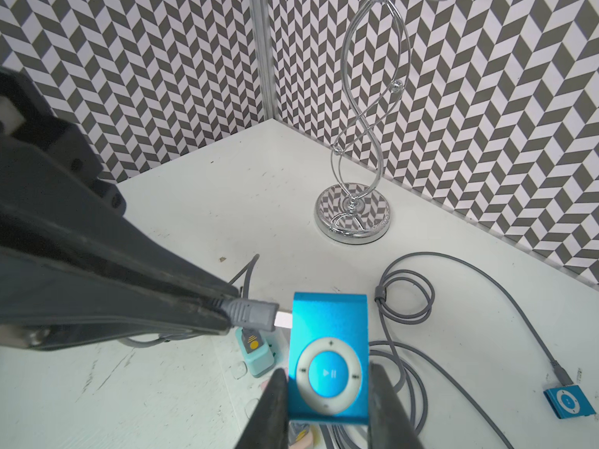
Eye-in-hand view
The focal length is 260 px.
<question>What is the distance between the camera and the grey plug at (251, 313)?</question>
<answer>10.4 centimeters</answer>
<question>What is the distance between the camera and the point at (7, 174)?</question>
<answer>6.7 centimeters</answer>
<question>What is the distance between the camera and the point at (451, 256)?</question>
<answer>44.4 centimeters</answer>
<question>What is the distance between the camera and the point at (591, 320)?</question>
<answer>37.0 centimeters</answer>
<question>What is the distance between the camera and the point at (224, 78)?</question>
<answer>68.2 centimeters</answer>
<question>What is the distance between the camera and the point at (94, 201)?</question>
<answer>8.1 centimeters</answer>
